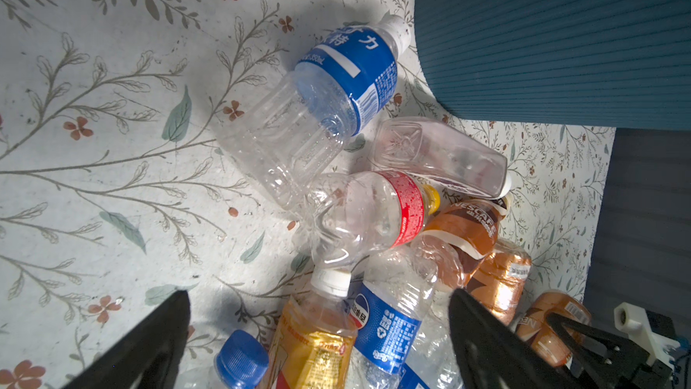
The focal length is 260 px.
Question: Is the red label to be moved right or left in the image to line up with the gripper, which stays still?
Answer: left

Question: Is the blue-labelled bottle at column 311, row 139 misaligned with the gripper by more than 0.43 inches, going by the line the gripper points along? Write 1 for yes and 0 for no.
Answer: 1

